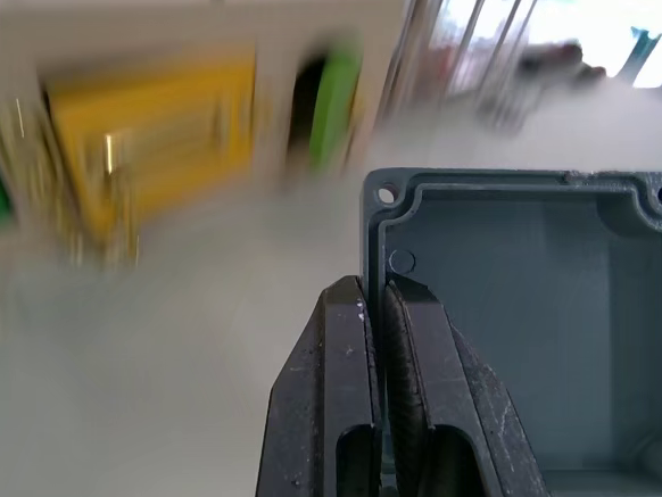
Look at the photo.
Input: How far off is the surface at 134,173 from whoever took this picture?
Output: 22.7 centimetres
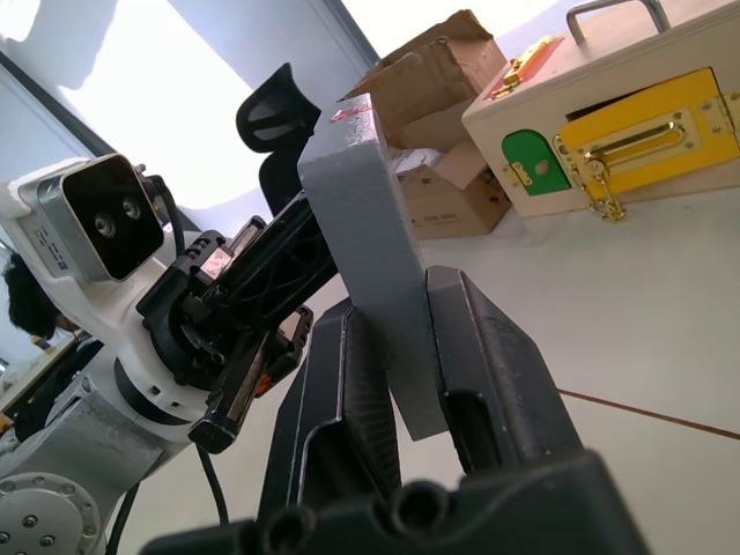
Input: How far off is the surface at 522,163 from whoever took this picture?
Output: 45.6 centimetres
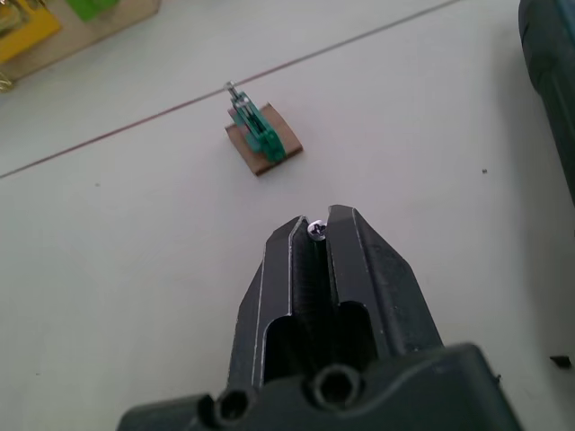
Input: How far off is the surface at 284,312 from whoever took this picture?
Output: 6.3 centimetres
